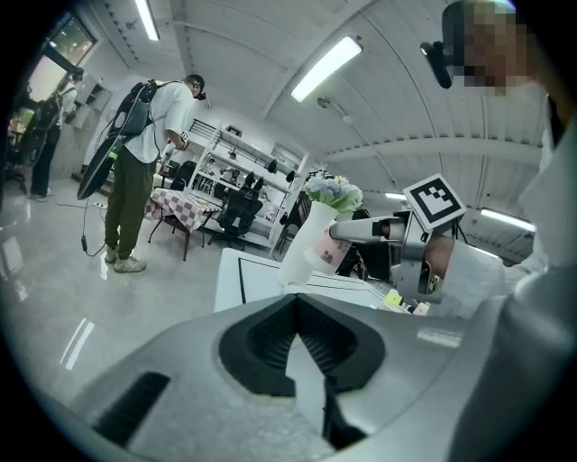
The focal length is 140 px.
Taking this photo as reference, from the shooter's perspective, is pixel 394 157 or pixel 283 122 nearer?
pixel 394 157

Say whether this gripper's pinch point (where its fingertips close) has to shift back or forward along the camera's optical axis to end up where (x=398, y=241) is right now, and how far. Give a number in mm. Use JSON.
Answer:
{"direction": "forward", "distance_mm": 42}

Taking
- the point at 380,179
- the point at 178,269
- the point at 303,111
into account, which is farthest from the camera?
the point at 380,179

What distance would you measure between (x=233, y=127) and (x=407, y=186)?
4262mm

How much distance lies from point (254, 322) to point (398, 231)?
186 millimetres

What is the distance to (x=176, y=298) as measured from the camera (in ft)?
2.718

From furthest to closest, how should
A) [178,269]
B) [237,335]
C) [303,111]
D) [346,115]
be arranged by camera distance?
1. [303,111]
2. [346,115]
3. [178,269]
4. [237,335]

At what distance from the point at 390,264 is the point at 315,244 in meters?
0.128

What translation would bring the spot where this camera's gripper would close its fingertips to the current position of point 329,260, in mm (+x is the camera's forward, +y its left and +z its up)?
(109, -52, -1)

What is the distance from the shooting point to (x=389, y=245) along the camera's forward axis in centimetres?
17.9

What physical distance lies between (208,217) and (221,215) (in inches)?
11.64

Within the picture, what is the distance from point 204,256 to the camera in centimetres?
161.5

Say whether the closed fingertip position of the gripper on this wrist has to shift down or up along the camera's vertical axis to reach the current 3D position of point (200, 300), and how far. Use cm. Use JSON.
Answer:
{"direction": "down", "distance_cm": 57.8}

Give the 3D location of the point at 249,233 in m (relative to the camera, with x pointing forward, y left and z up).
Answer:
(3.127, 1.039, -0.127)

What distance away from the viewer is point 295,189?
321.2 cm

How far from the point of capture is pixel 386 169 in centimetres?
269.4

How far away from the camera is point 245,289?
0.861 feet

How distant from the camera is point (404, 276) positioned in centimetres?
14.3

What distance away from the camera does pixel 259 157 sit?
9.061 ft

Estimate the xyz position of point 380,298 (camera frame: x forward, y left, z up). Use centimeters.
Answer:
(55.9, -42.5, -34.5)

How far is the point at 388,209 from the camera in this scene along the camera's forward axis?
15.104 feet

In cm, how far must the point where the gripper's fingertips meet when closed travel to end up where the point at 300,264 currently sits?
23.1

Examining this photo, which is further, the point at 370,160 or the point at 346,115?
the point at 370,160

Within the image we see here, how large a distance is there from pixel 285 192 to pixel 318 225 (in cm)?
300.5

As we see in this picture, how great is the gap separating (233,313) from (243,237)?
2.513 meters

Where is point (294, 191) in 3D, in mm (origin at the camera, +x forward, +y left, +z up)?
(3223, -26, 874)

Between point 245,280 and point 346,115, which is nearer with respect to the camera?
point 245,280
